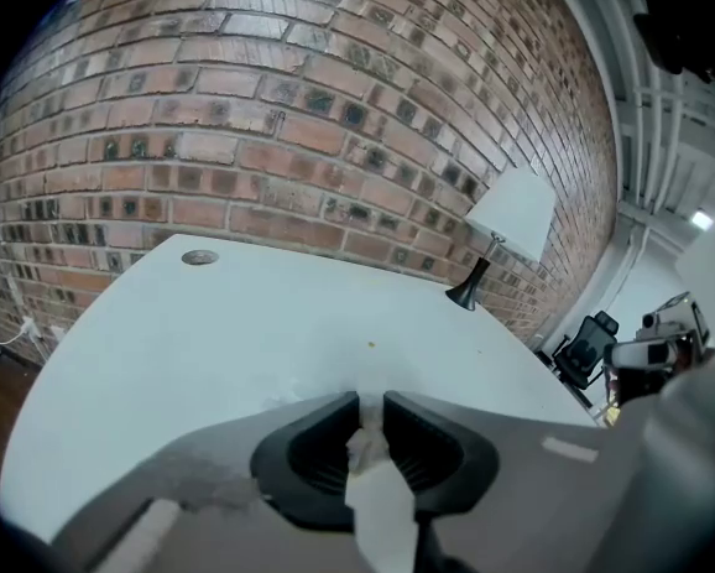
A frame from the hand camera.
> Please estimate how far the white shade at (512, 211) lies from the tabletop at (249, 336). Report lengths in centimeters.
It's about 50.2 centimeters.
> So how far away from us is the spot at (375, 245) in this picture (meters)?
Maybe 0.439 meters.
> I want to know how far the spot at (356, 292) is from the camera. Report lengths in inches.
Maybe 12.7 inches.
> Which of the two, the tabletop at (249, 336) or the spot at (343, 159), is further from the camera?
It's the spot at (343, 159).
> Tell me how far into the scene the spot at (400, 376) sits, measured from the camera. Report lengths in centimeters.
Maybe 18.4 centimeters.
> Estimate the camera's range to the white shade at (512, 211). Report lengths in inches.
12.2 inches or so.
